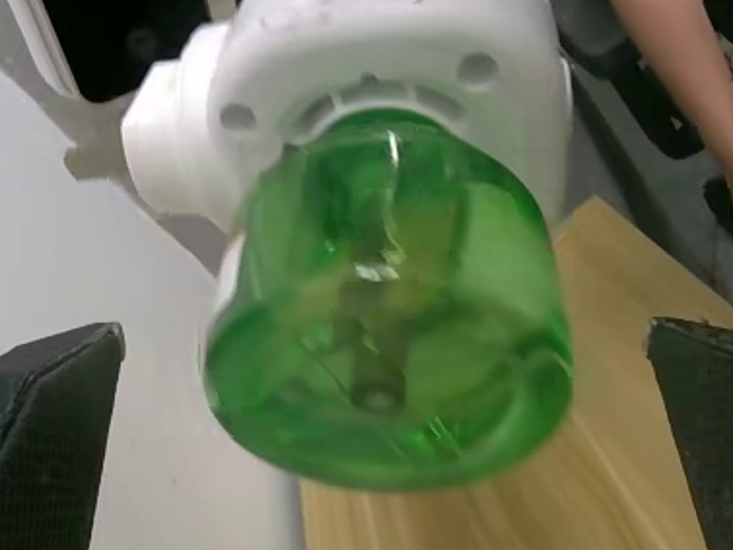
1. Report the depth value at the point at (x=296, y=133).
115 millimeters
2. Is the point at (x=415, y=259) less than 40 millimeters away from where the picture was taken? (yes/no)
no
3. Tell me the distance between the point at (x=541, y=397) and the point at (x=547, y=354).
6 millimeters
4. In this photo, does the point at (x=652, y=35) lie less than 1100 millimeters from the point the shot was taken from? (yes/no)
yes
5. nearer the camera? the point at (x=553, y=146) or the point at (x=541, y=397)
the point at (x=541, y=397)
6. In three-dimensional space, how far apart are the point at (x=415, y=259) and the point at (x=553, y=146)?
44 millimeters
7. For this image, determine the depth of the point at (x=263, y=26).
112 millimeters
